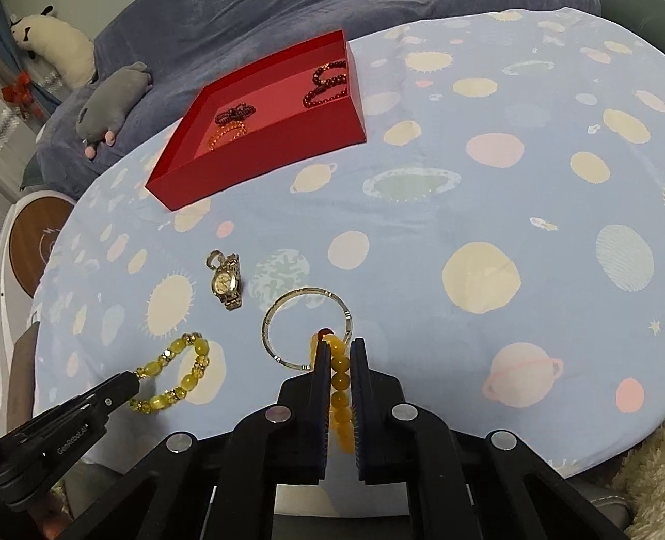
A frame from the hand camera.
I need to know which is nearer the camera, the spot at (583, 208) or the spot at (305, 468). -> The spot at (305, 468) is closer.
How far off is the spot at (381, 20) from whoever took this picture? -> The depth is 70.2 cm.
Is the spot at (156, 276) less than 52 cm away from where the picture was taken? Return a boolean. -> True
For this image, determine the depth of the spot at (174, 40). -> Maybe 104.2 cm.
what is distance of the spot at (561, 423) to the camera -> Roughly 11.4 cm.
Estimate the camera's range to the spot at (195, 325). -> 23.8 cm.
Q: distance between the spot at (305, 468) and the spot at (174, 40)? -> It's about 163.6 cm.
